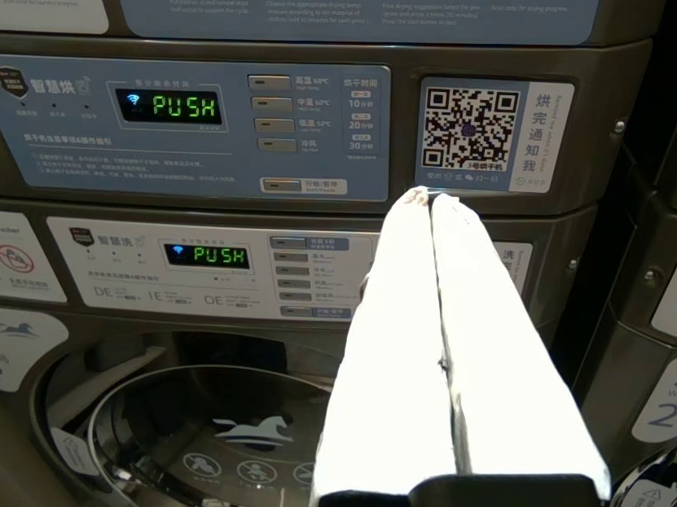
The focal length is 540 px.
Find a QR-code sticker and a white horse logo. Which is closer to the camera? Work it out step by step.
QR-code sticker: pixel (468, 112), depth ≈ 35.9 cm
White horse logo: pixel (262, 434), depth ≈ 65.3 cm
Compare the depths: 35.9 < 65.3
Answer: QR-code sticker
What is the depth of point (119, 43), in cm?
33.4
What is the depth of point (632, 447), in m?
0.59
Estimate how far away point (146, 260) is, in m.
0.45
